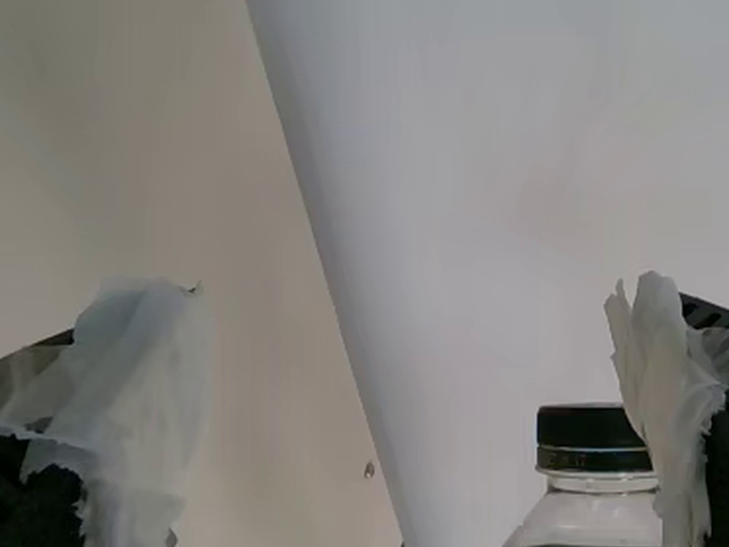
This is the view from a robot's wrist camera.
Prompt: Which has the lower depth value, point (567, 100) or point (485, 546)?
Response: Point (567, 100)

Prompt: Which has the lower depth value, point (514, 453) or point (604, 118)?
Response: Point (604, 118)

Prompt: Which has the lower depth value, point (12, 71) or point (524, 481)?
Response: Point (12, 71)

Prompt: Estimate the real-world distance between point (604, 118) and point (567, 100).
Response: Roughly 24 mm

Prompt: Point (324, 30) — depth?
Response: Roughly 475 mm

